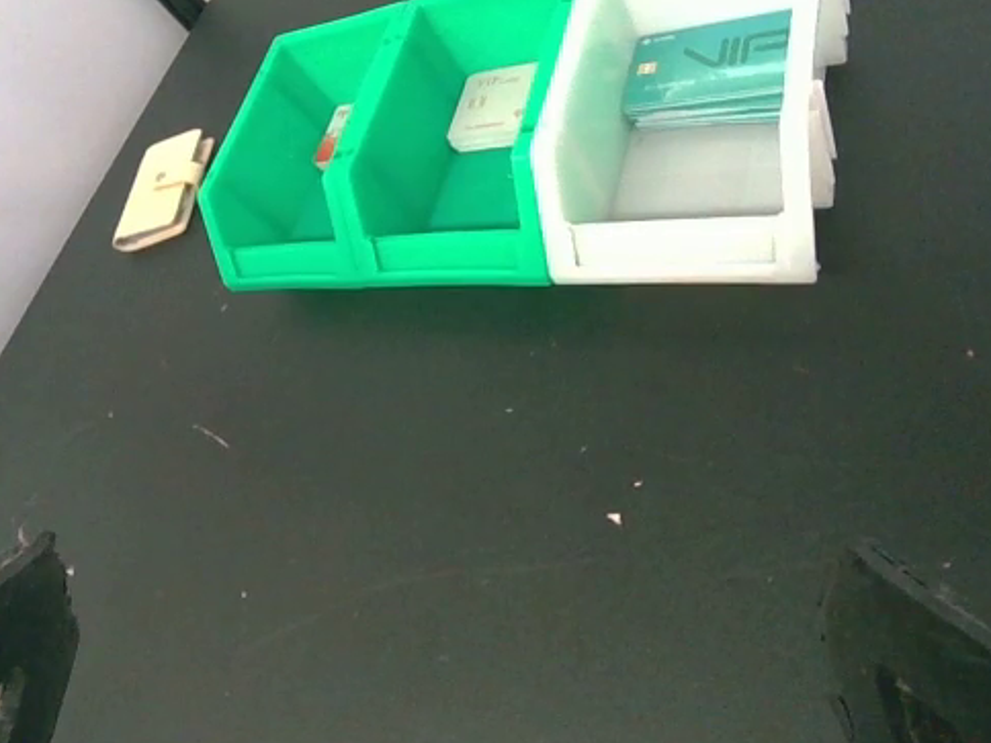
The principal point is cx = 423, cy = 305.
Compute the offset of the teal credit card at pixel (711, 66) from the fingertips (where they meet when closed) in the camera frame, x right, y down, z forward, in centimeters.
(15.1, -16.1, 33.2)
